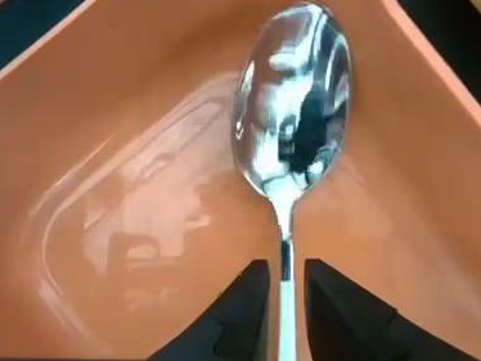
In the plane perpendicular to the gripper's axis, the tool must move to align with the small silver spoon at pixel <291, 102> by 0.1 centimetres to the right and 4.3 centimetres up.
Projected onto the approach axis, the distance from the fingertips to the small silver spoon at pixel <291, 102> comes to 1.1 centimetres.
